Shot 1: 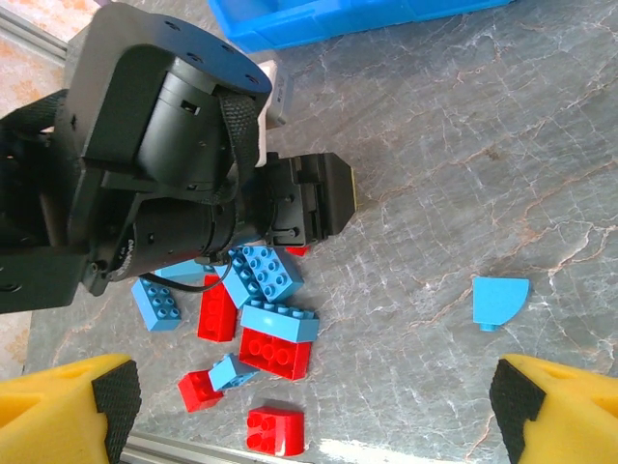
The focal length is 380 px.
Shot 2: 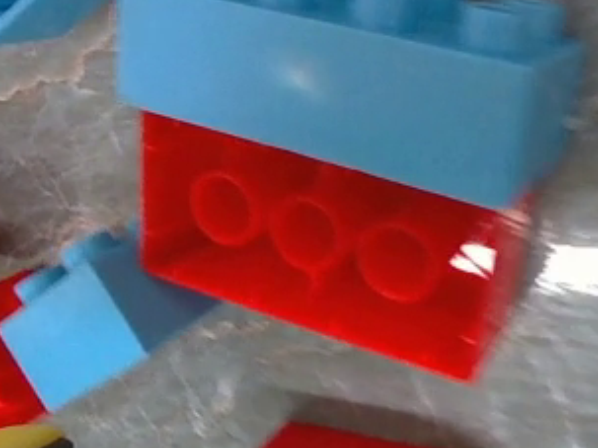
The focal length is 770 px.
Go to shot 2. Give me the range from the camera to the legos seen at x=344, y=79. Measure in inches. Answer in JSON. {"result_in": 4.0}
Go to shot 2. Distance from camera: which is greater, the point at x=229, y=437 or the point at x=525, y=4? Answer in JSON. {"result": "point at x=229, y=437"}
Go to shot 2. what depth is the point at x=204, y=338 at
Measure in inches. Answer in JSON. {"result_in": 6.9}
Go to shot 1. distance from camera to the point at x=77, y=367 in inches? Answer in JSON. {"result_in": 3.2}
